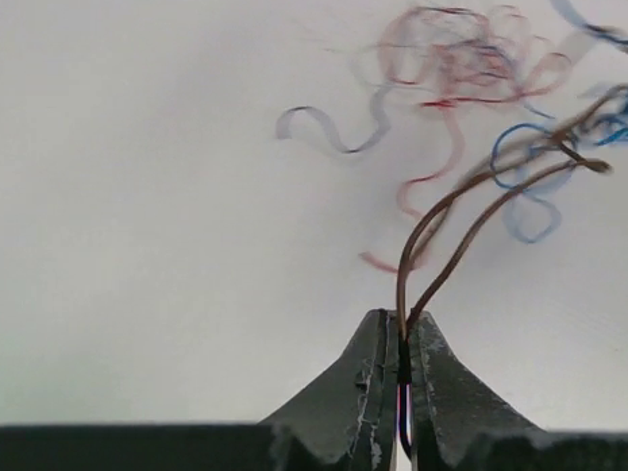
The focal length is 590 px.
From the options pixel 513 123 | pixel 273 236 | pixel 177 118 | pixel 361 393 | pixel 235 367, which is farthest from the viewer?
pixel 513 123

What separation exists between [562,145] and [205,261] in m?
0.316

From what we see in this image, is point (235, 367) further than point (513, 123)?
No

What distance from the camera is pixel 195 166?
443 mm

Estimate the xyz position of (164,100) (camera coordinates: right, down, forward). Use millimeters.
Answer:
(-110, -101, 464)

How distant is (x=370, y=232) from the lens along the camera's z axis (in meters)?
0.435

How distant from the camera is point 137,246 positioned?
0.412 meters

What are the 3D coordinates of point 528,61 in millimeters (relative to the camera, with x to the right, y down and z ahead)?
(202, -165, 531)

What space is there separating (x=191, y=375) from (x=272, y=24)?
0.299m

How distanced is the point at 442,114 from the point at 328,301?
197 millimetres

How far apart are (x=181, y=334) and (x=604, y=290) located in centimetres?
31.7

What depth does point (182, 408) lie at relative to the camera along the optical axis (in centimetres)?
36.9

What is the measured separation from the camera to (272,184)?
0.444 metres

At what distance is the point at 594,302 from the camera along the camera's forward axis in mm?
428

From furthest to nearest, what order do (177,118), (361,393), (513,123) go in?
1. (513,123)
2. (177,118)
3. (361,393)

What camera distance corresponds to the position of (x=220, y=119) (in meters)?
0.463

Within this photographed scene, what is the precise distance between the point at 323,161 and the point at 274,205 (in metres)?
0.055

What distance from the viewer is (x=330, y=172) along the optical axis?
1.487ft

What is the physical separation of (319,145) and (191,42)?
5.30 inches

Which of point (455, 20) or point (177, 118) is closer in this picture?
point (177, 118)

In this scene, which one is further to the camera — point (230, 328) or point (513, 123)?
point (513, 123)

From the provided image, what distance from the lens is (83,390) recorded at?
14.50 inches

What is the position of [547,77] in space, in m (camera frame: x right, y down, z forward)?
(0.218, -0.149, 0.525)
